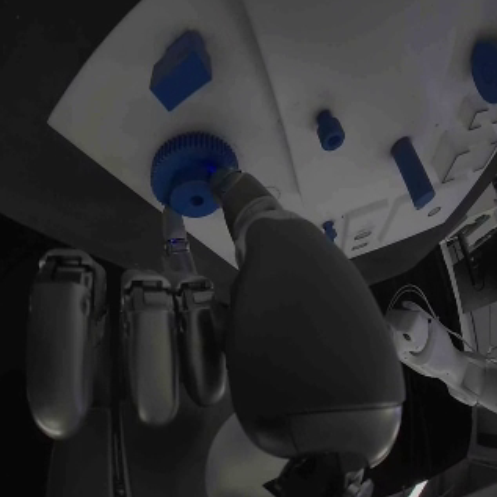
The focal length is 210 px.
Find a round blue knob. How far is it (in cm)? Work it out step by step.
Location: (330, 129)
Endpoints: (322, 112), (336, 147)
Size in the image = sqrt((336 - 322)^2 + (147 - 112)^2) = 38 px
Real size: about 1.7 cm
Depth = focal length * real size / size in the image = 210 * 1.7 / 38 = 9.4 cm
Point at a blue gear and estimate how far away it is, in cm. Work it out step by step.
Location: (184, 168)
Endpoints: (173, 208), (209, 135)
Size in the image = sqrt((209 - 173)^2 + (208 - 135)^2) = 81 px
Real size: about 4.7 cm
Depth = focal length * real size / size in the image = 210 * 4.7 / 81 = 12.2 cm
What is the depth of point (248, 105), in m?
0.108
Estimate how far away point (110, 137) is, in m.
0.111
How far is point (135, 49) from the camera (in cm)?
7.5
